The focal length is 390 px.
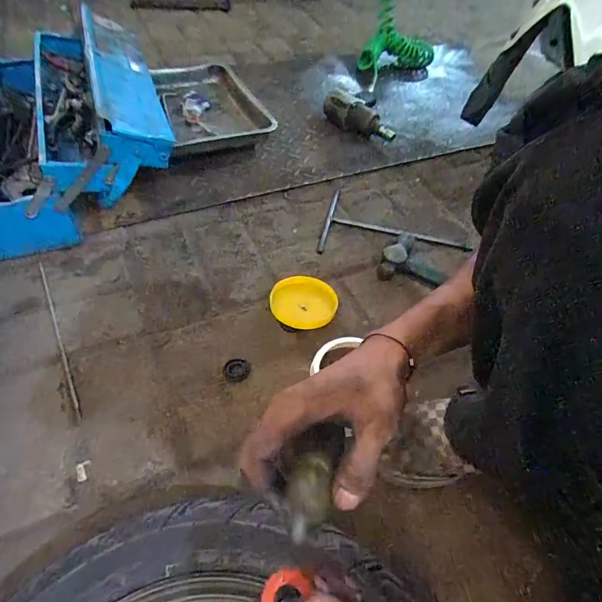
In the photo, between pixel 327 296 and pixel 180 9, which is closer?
pixel 327 296

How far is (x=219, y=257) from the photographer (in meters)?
0.682

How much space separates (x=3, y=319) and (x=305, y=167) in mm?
630

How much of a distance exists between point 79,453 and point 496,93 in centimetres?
85.4

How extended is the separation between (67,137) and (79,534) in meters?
0.607

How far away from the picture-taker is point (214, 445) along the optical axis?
1.595ft

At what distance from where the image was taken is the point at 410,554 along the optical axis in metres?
0.442

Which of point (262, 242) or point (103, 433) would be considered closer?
point (103, 433)

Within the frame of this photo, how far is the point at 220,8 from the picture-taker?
49.70 inches

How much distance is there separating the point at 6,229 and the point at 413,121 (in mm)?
940

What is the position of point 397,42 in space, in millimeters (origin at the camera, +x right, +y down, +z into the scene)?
(306, -824, 1233)

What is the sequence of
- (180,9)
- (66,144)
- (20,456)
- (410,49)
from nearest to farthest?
(20,456)
(66,144)
(410,49)
(180,9)

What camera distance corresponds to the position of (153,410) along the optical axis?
1.685ft

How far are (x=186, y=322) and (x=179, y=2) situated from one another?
1.350m

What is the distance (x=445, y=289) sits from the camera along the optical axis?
35.3 centimetres

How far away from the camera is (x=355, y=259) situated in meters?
0.708

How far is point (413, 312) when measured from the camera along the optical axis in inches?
12.97

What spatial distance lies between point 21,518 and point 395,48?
145.5cm

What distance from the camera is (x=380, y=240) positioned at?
734 millimetres

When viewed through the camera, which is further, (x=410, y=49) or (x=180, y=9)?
(x=180, y=9)

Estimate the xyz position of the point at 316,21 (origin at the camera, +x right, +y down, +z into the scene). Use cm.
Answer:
(4.9, -85.1, 117.8)

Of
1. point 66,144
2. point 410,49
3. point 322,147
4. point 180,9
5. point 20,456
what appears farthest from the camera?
point 180,9

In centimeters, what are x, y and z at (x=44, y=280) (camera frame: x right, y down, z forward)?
(-40.7, -3.3, 61.5)
